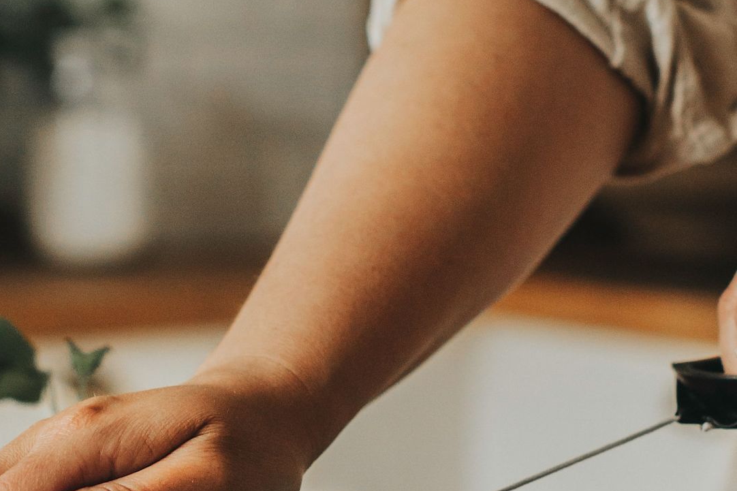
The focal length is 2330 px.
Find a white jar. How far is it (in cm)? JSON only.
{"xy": [88, 159], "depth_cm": 199.8}
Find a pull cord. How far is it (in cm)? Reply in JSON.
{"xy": [543, 474], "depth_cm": 77.1}
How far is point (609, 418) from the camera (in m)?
1.839
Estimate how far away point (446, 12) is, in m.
0.924
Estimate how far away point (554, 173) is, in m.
0.923
